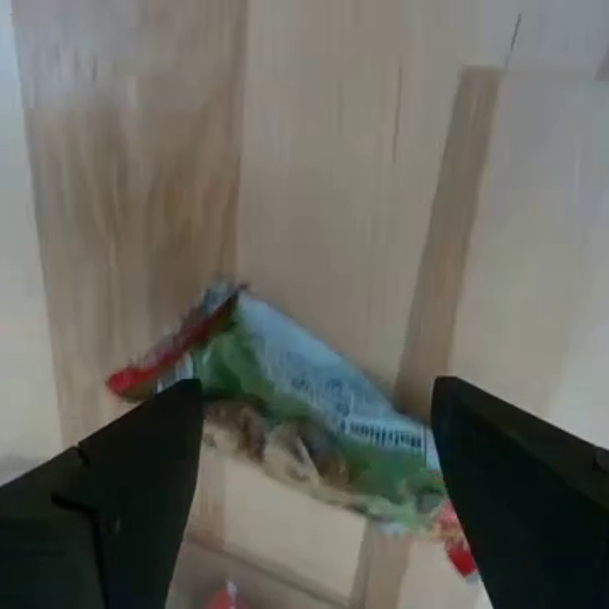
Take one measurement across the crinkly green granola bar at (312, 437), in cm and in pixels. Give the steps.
Physical size ≈ 3.2 cm
Edge pixels: (287, 483), (353, 366)
Size in the image = √((353 - 287)² + (483 - 366)²) = 134 px
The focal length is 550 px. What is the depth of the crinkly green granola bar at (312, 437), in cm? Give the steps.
Depth = focal length × physical size / size in the image = 550 × 3.2 / 134 = 13.1 cm
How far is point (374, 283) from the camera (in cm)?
13.2
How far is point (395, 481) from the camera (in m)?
0.129
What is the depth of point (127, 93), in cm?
11.3
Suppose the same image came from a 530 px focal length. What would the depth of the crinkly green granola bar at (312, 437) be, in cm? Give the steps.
Depth = focal length × physical size / size in the image = 530 × 3.2 / 134 = 12.7 cm
